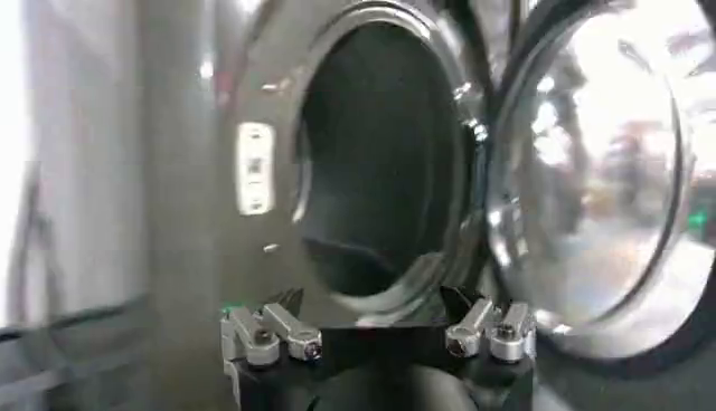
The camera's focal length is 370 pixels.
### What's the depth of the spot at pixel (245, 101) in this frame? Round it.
32 cm

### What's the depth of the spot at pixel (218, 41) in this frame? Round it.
29 cm

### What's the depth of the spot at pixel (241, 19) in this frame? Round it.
29 cm

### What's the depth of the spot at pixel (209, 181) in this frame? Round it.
31 cm

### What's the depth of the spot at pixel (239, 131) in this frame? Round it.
32 cm

